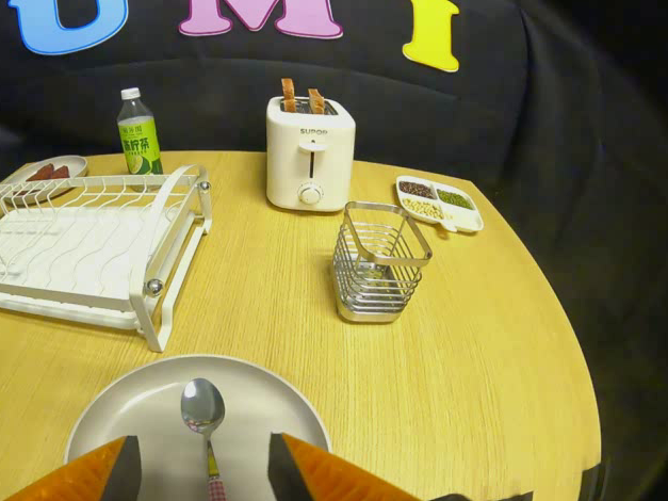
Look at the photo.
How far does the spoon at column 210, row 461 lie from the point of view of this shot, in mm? About 190 mm.
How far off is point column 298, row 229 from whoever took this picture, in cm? About 48.7 cm.
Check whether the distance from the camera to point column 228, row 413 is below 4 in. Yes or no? No.
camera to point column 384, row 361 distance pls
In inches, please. About 12.5 in.
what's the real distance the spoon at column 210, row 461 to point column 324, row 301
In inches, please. About 8.8 in.
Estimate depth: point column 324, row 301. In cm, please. About 37.5 cm.
